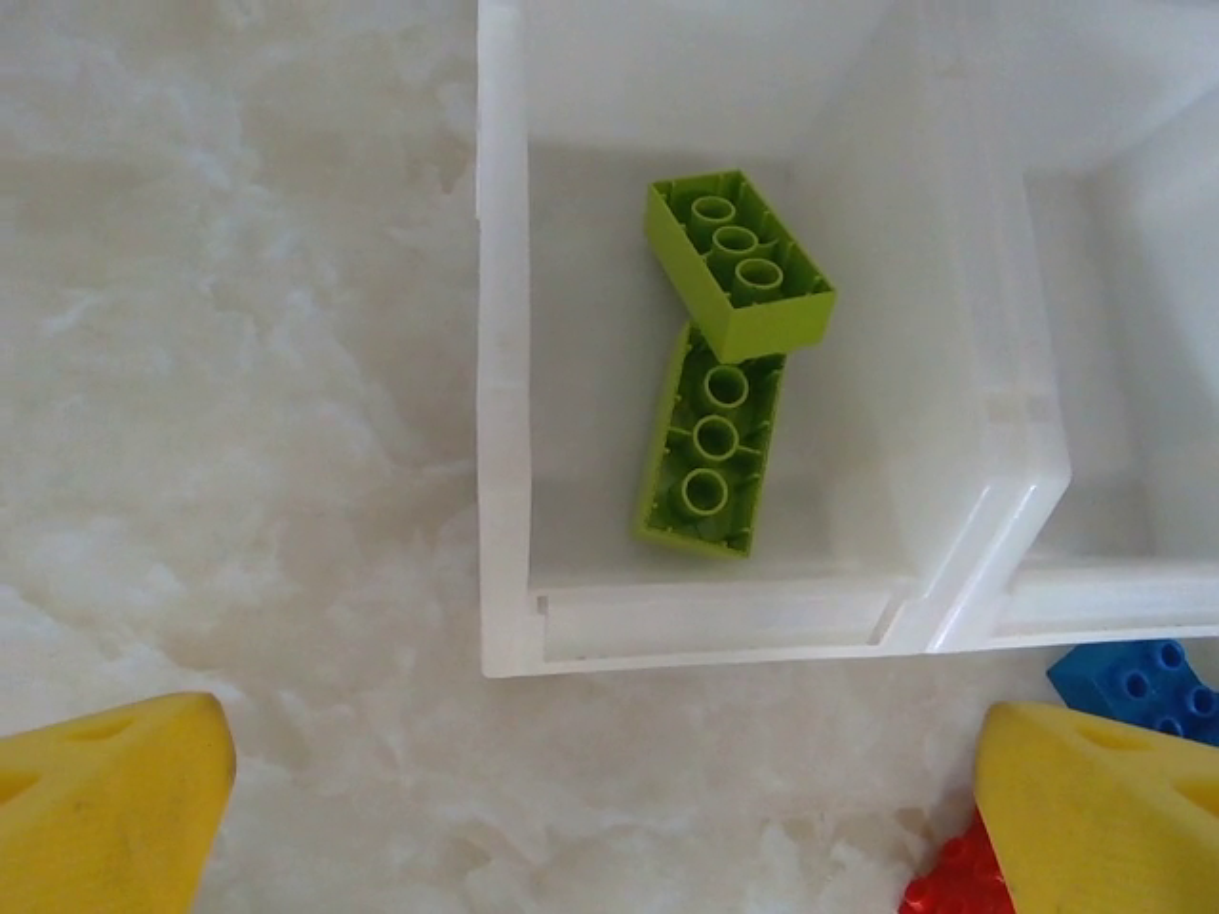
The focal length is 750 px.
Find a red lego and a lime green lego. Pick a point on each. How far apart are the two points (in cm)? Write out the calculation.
Red lego: at (962, 884), depth ≈ 20.7 cm
Lime green lego: at (759, 299), depth ≈ 20.6 cm
Offset in the image plane ≈ 17.2 cm
Depth offset = 20.7 - 20.6 = 0.1 cm
Straight-line distance = sqrt(offset in the image plane^2 + depth offset^2) = sqrt(17.2^2 + 0.1^2) = 17.2 cm
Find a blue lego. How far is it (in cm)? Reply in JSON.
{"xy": [1139, 684], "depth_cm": 22.5}
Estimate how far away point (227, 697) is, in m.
0.202
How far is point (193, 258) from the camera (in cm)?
22.6
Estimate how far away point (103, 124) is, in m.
0.230
